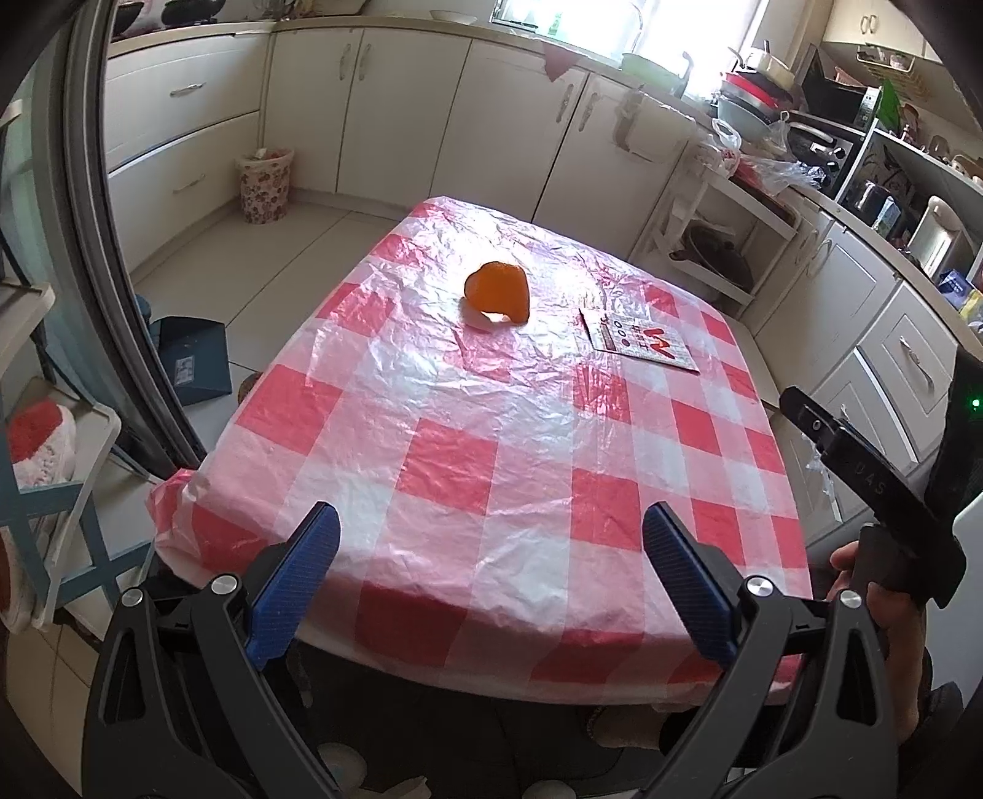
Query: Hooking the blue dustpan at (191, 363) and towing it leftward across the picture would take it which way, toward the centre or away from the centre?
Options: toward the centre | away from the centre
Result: away from the centre
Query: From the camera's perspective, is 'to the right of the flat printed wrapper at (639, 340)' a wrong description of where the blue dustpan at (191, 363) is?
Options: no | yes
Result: yes
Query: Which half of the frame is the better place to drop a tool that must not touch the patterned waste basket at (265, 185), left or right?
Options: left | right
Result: right
